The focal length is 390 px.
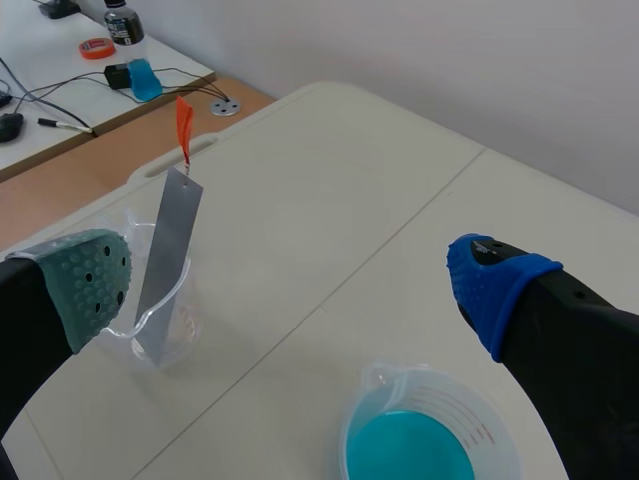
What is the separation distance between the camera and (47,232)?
39.3 cm

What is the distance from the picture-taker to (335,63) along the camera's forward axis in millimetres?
749

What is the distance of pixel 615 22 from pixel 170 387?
587mm

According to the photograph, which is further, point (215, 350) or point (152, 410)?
point (215, 350)

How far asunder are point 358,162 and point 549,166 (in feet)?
1.040

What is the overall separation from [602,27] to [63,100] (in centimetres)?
106.7

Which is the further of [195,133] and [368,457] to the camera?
[195,133]

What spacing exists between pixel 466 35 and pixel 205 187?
423 mm

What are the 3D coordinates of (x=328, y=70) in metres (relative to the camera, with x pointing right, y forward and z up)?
(0.006, 0.772, 0.332)

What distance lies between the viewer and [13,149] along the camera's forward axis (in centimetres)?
81.0

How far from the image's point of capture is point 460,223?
0.407m

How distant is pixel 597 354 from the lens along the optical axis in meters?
0.067

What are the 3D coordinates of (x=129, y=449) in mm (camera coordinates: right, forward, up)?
(-138, 272, -149)

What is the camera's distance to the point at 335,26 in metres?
0.697

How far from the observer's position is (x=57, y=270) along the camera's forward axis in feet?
0.274

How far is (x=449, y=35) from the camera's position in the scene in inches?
22.33

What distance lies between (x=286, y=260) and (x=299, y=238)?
2.9cm

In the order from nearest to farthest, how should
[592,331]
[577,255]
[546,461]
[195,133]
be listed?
[592,331] < [546,461] < [577,255] < [195,133]

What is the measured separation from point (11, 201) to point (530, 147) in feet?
3.014

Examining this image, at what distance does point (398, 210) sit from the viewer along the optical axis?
1.374 feet

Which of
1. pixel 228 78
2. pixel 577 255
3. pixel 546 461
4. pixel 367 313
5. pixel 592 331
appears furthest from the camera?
pixel 228 78

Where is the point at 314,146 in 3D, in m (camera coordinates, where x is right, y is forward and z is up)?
(-0.015, 0.488, 0.114)
